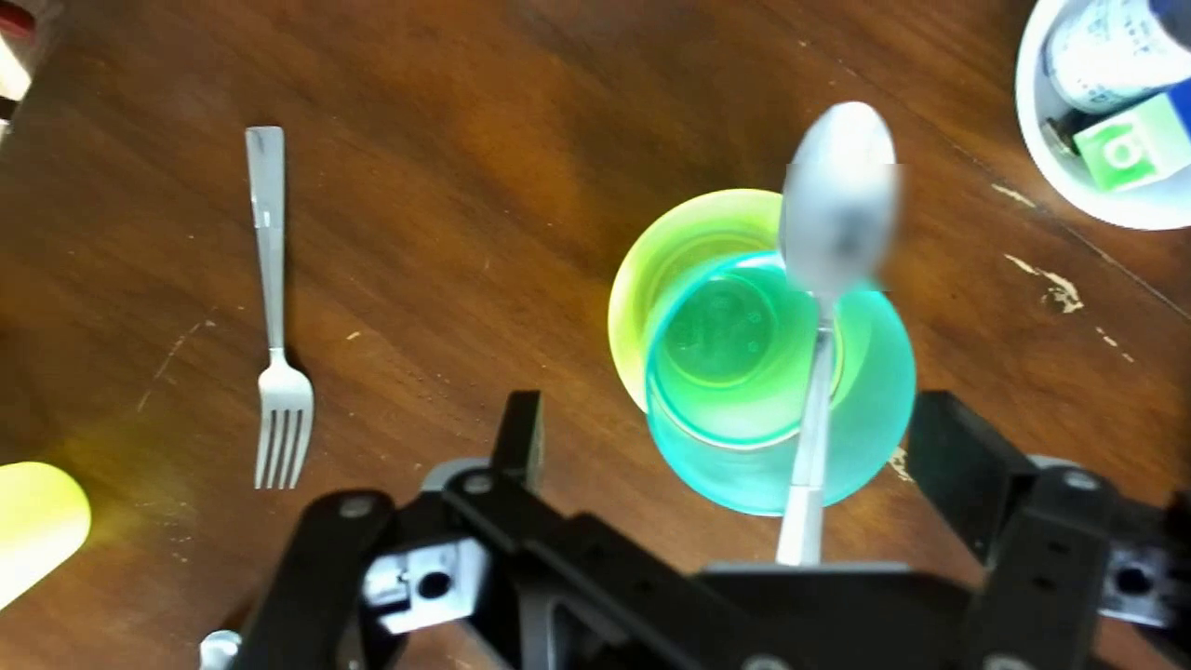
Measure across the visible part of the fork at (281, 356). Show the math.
Actual size ≈ 19.1 cm
Edges: (275, 127), (285, 488)
Size in pixels = sqrt((285 - 275)^2 + (488 - 127)^2) = 361 px
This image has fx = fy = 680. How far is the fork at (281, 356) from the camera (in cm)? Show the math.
Depth = focal length * actual size / size in pixels = 680 * 19.1 / 361 = 36.0 cm
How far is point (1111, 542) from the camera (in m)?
0.093
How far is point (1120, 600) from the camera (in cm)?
11.3
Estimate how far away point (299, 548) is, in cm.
9.8
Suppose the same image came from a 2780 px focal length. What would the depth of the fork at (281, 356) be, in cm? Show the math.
Depth = focal length * actual size / size in pixels = 2780 * 19.1 / 361 = 147.1 cm
